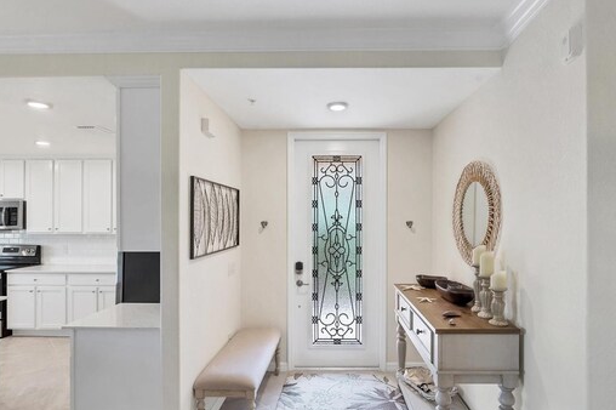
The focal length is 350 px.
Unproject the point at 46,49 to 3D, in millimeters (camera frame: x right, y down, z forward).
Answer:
(-1597, -952, 2294)

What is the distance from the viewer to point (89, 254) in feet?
17.1

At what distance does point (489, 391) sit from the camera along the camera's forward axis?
7.32 ft

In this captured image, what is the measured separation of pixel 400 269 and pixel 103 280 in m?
3.71

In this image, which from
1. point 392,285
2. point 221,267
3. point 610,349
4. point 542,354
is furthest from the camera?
point 392,285

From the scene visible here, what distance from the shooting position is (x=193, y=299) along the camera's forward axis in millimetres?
2370

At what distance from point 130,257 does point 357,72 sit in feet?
7.17

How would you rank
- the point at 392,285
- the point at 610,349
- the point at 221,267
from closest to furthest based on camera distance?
the point at 610,349 < the point at 221,267 < the point at 392,285

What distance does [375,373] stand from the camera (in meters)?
3.41

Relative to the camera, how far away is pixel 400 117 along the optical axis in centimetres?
311

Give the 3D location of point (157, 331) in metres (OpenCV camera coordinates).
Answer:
(-0.91, 0.78, 2.18)

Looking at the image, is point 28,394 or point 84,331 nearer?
point 84,331

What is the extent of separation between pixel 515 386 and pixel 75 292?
4948 mm

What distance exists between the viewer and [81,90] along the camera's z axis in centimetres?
250

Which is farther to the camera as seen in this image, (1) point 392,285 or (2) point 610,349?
(1) point 392,285

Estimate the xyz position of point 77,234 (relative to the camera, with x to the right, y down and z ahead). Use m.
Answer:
(-3.24, 0.43, 5.15)

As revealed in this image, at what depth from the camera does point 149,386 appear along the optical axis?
7.14 ft

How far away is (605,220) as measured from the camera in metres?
1.34

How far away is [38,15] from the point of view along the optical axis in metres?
2.04

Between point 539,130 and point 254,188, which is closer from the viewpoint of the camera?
point 539,130

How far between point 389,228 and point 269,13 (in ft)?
7.38

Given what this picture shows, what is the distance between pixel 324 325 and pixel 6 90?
3160 millimetres

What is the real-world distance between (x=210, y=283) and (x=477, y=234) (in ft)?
6.51
